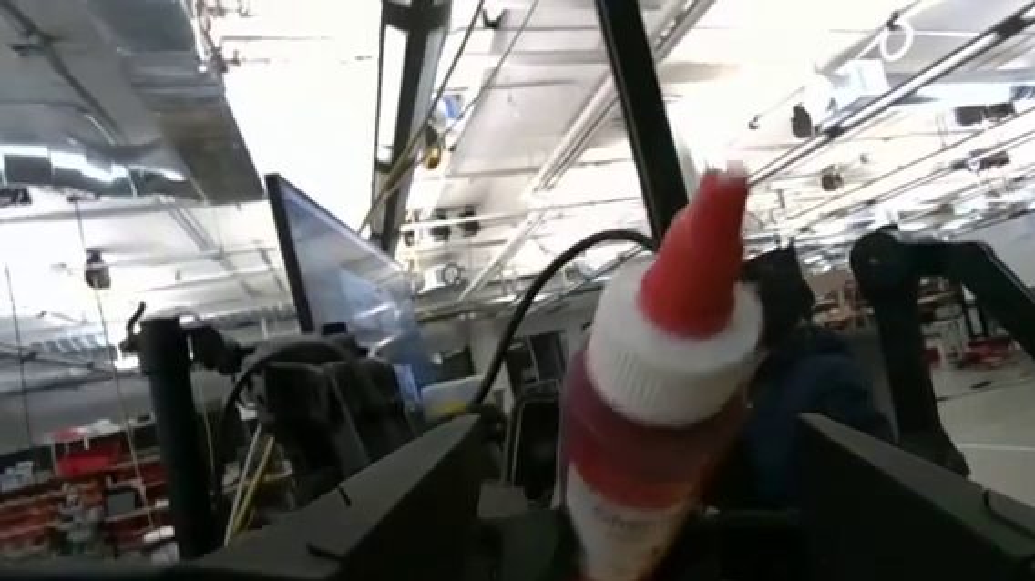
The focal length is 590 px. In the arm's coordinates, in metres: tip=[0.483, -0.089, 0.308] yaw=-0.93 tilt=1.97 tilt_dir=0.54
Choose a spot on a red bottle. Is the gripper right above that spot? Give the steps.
Red bottle: pixel (653, 399)
Where the gripper would land: (658, 497)
Offset right in the picture: about 0.002 m
Offset up in the picture: about -0.019 m, after correcting for the viewing angle (in raw pixels, the point is above the landing spot)
Picture right, in the arm's axes = (cos(yaw), sin(yaw)) = (cos(-0.93), sin(-0.93)) = (0.598, -0.802)
Picture up, in the arm's axes = (-sin(yaw), cos(yaw)) = (0.802, 0.598)
Move = offset right * picture right + offset up * picture up = 0.002 * (0.598, -0.802) + (-0.019) * (0.802, 0.598) = (-0.014, -0.013) m
New position = tip + move = (0.483, -0.089) + (-0.014, -0.013) = (0.469, -0.102) m
Length of the move = sqrt((-0.014)^2 + (-0.013)^2) = 0.019 m
Lined up (within 0.02 m)? 0.019 < 0.02, so yes
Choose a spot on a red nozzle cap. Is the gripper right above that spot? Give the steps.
Red nozzle cap: pixel (695, 272)
Where the gripper would land: (658, 497)
Offset right in the picture: about 0.011 m
Offset up in the picture: about -0.028 m, after correcting for the viewing angle (in raw pixels, the point is above the landing spot)
Picture right, in the arm's axes = (cos(yaw), sin(yaw)) = (cos(-0.93), sin(-0.93)) = (0.598, -0.802)
Picture up, in the arm's axes = (-sin(yaw), cos(yaw)) = (0.802, 0.598)
Move = offset right * picture right + offset up * picture up = 0.011 * (0.598, -0.802) + (-0.028) * (0.802, 0.598) = (-0.016, -0.026) m
New position = tip + move = (0.483, -0.089) + (-0.016, -0.026) = (0.467, -0.115) m
Length of the move = sqrt((-0.016)^2 + (-0.026)^2) = 0.031 m
Lined up (within 0.02 m)? 0.031 >= 0.02, so no
